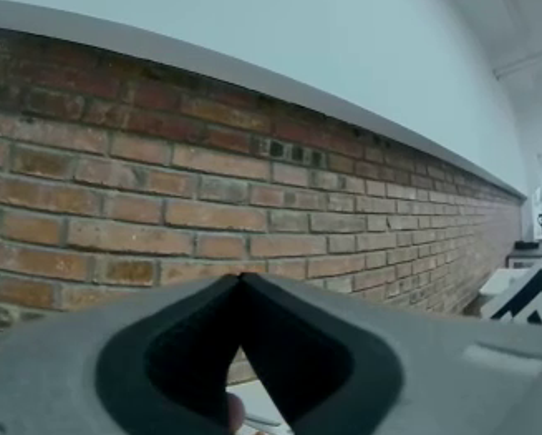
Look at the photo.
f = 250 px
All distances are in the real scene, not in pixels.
> dist the spot at pixel x=363, y=294 to the spot at pixel x=415, y=14?
1.272 m
> What's the z-distance of the spot at pixel x=395, y=120 from the camera?
0.665 m
> I'd like the distance from the camera to the spot at pixel x=363, y=294.
0.800 m
> Give me the range from the camera to the spot at pixel x=189, y=2.
0.322 m
> I'd like to know how much farther the spot at pixel x=415, y=14 is than the spot at pixel x=285, y=47 from where the camera is.
0.449 m
